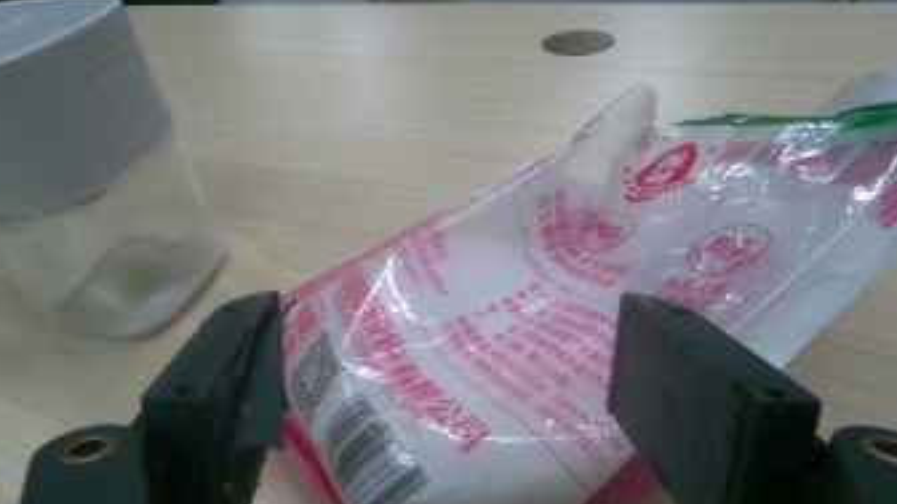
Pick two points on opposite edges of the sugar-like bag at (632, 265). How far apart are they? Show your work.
Real span ≈ 19.5 cm
Opposite edges: (327, 500), (888, 69)
Apparent span = sqrt((888 - 327)^2 + (500 - 69)^2) = 707 px
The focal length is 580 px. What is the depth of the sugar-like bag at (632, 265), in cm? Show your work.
Distance = focal length * real span / apparent span = 580 * 19.5 / 707 = 16.0 cm
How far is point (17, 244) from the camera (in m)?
0.208
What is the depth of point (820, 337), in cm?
19.6
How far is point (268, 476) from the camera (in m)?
0.187
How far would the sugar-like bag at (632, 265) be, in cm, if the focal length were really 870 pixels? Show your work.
Distance = focal length * real span / apparent span = 870 * 19.5 / 707 = 24.0 cm
